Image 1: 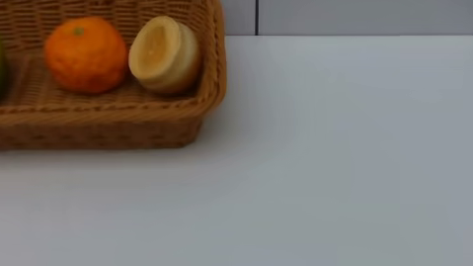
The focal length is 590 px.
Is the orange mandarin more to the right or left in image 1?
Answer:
Left
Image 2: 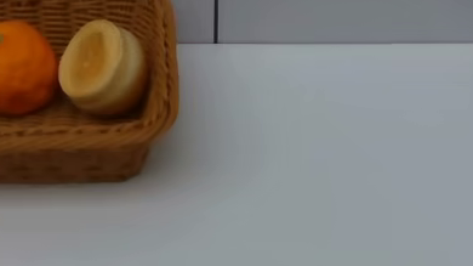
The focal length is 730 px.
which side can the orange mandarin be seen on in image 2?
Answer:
Left
